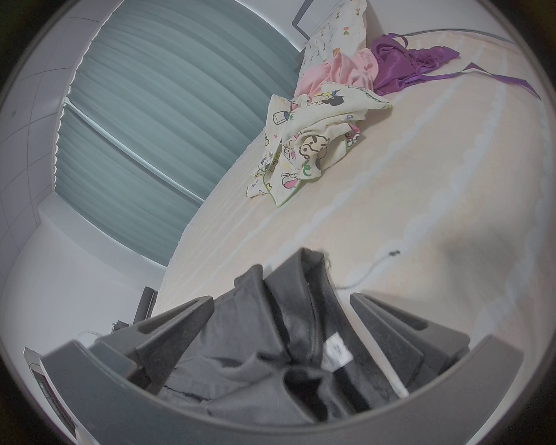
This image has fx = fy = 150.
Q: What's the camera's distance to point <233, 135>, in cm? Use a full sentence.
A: Measured from the camera, point <233, 135> is 126.7cm away.
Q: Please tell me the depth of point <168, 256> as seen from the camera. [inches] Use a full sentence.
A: Seen from the camera, point <168, 256> lies at a depth of 78.4in.
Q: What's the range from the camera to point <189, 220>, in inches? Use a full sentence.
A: The camera sees point <189, 220> at a depth of 67.5in.
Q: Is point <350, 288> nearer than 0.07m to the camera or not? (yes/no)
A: No
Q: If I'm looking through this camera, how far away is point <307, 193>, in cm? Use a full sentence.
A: The depth of point <307, 193> is 20.3cm.
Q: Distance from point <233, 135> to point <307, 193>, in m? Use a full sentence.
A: Measured in 3D, the distance from point <307, 193> to point <233, 135> is 1.401m.
